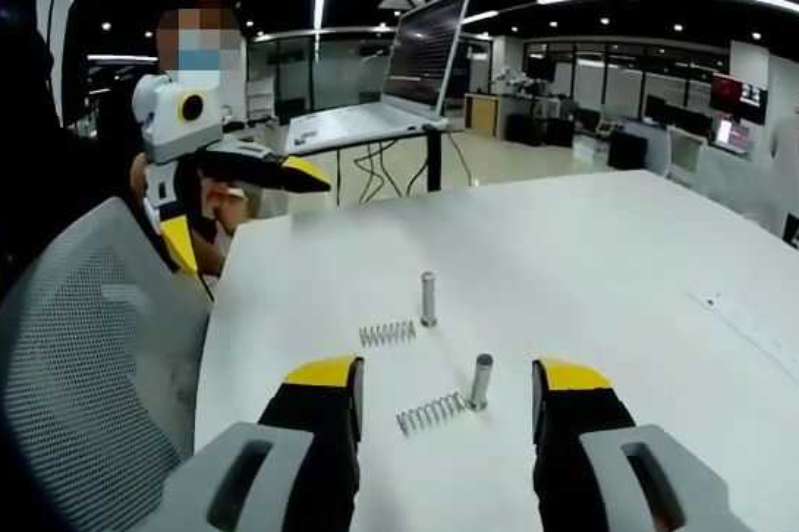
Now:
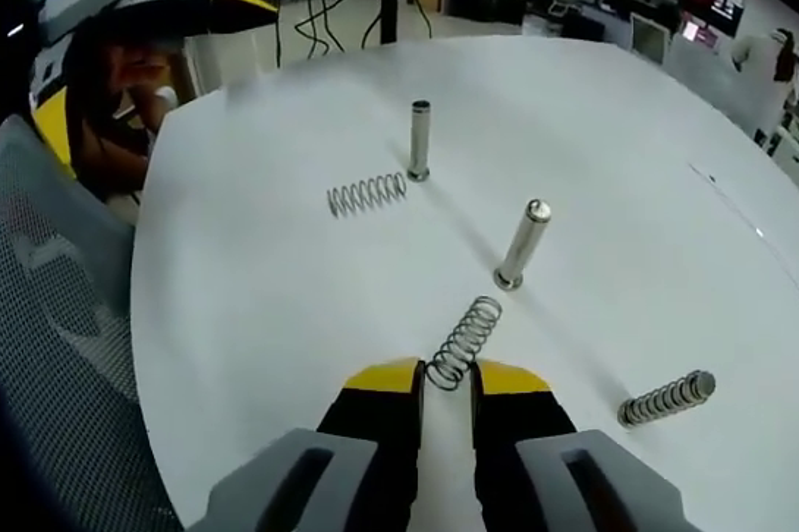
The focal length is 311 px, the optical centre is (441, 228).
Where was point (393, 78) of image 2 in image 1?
[428, 229]
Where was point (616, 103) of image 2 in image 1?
[625, 242]
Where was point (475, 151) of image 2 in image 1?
[478, 304]
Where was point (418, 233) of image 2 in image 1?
[418, 365]
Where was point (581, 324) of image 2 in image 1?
[527, 440]
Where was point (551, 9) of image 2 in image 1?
[599, 128]
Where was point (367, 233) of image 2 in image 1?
[383, 361]
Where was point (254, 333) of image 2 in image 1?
hidden
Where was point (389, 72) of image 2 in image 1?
[426, 223]
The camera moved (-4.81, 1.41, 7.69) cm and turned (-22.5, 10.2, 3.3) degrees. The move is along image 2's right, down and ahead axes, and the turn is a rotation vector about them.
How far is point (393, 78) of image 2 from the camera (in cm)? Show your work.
Same point in image 1: (428, 229)
Lens distortion: too large to triangulate
Depth ~ 34.6 cm
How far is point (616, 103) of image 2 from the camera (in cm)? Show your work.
Same point in image 1: (625, 242)
Lens distortion: too large to triangulate
Depth ~ 39.0 cm
